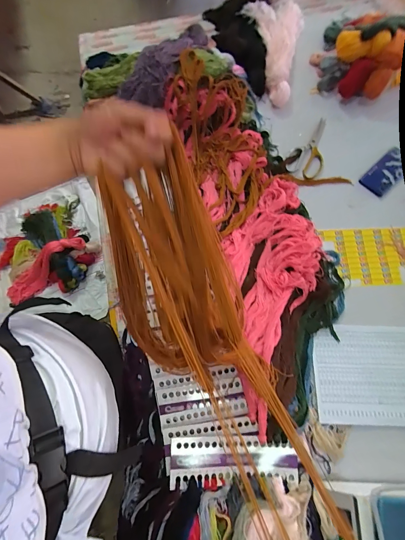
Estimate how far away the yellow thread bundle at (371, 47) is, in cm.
82.4
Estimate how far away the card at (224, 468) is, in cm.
54.0
